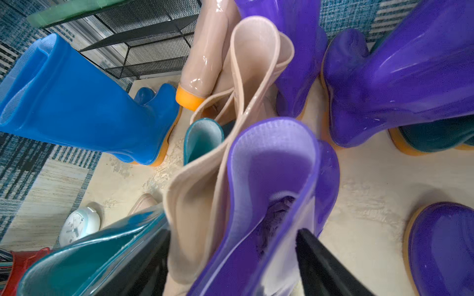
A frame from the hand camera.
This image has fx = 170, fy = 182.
> After swapping the tall purple rain boot seen at (x=408, y=84) with the beige boot seen at (x=262, y=50), is the beige boot seen at (x=262, y=50) on the right or left side of the tall purple rain boot seen at (x=408, y=84), as seen by the camera?
right
> If the beige boot seen at (x=262, y=50) were in the middle of the frame, which direction, left or right, would the camera turn to put the tall purple rain boot seen at (x=408, y=84) there instead?
right
